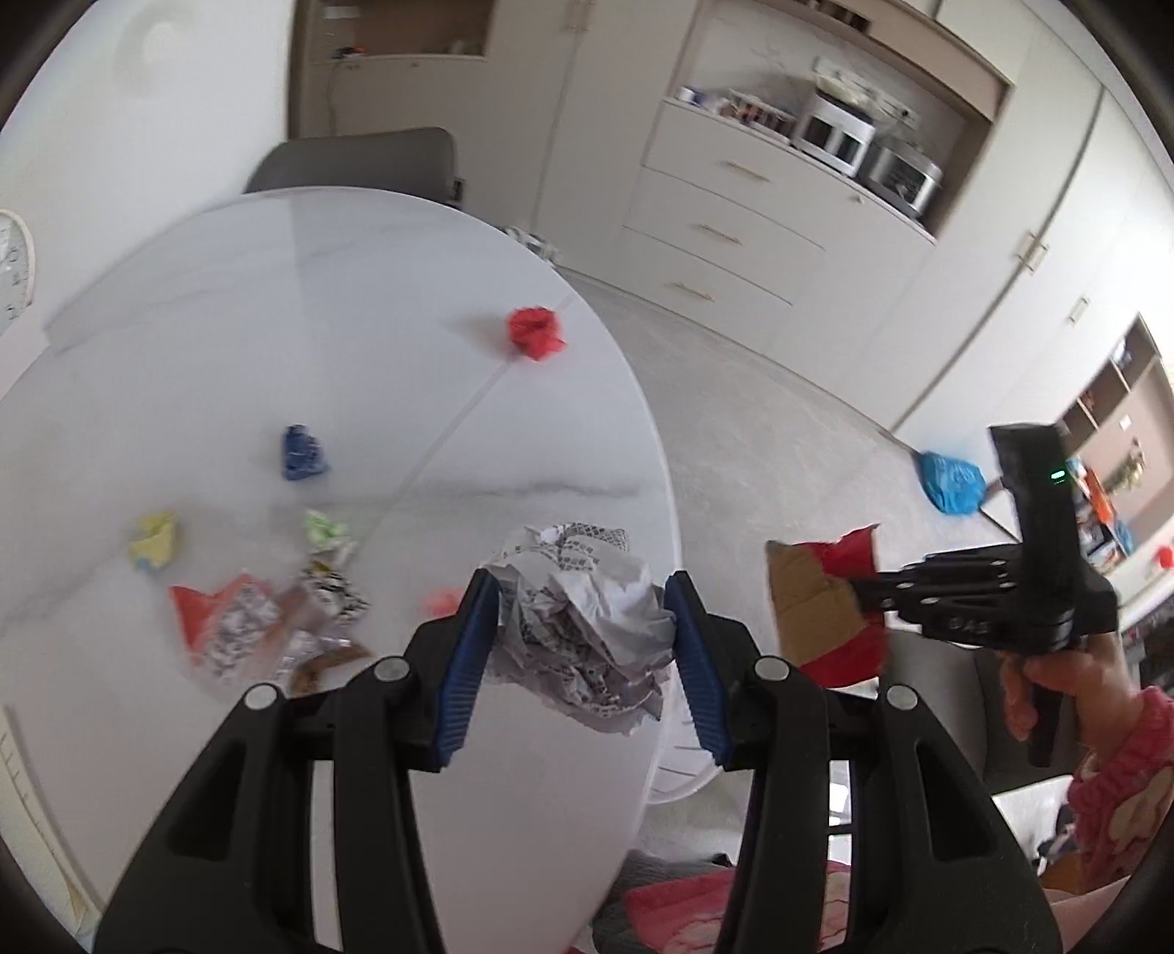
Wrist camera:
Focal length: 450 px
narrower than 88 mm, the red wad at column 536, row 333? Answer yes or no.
Yes
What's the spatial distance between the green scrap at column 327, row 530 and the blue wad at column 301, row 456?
Around 65 mm, point to point.
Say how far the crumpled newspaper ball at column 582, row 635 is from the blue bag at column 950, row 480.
Best guess: 2376 mm.
